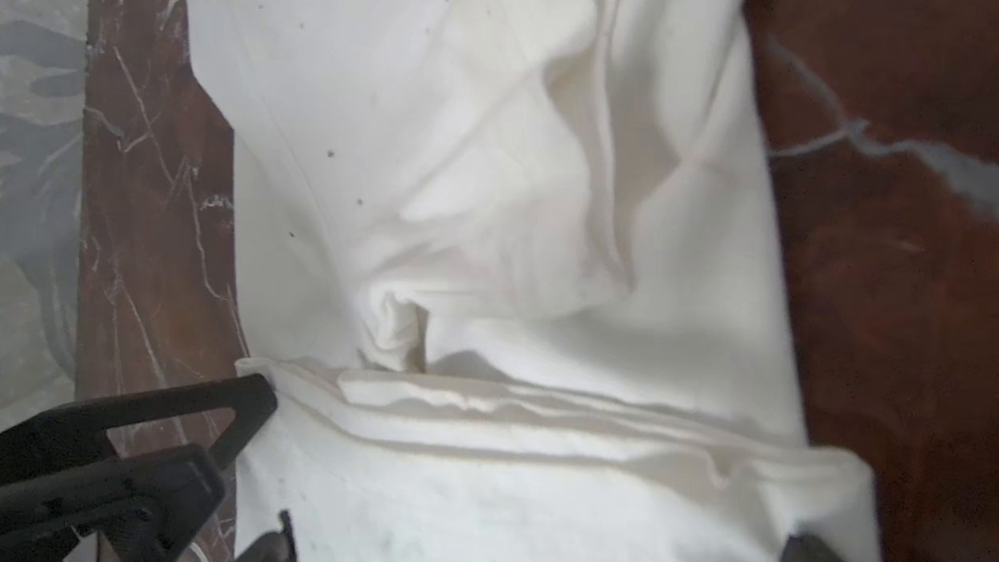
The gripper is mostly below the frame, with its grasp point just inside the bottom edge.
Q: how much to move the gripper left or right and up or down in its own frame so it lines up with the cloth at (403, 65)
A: In the gripper frame, pointing the fingers straight at the cloth at (403, 65) calls for a shift of 3.5 centimeters to the left and 6.1 centimeters up.
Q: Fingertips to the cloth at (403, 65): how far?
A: The fingertips are 12.4 centimeters from the cloth at (403, 65).
